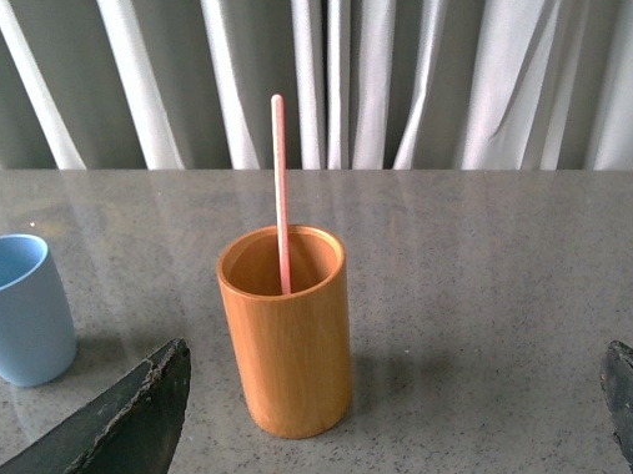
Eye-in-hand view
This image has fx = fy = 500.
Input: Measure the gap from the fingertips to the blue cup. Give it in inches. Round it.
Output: 14 inches.
